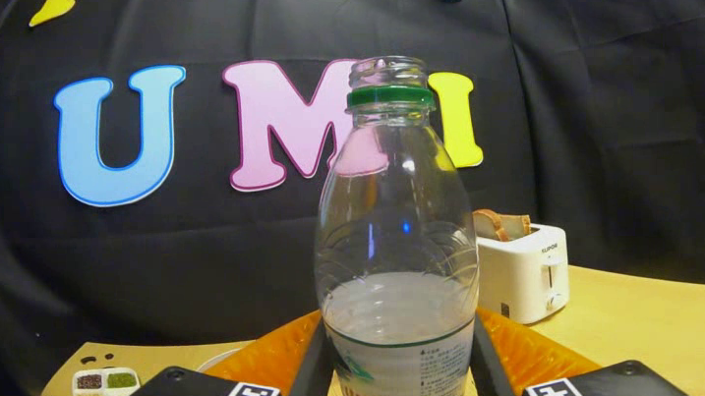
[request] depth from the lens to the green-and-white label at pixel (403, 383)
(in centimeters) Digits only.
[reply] 9.8
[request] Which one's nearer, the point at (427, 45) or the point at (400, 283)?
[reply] point at (400, 283)
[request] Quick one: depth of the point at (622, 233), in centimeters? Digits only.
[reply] 70.8
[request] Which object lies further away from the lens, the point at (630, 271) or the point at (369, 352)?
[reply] point at (630, 271)
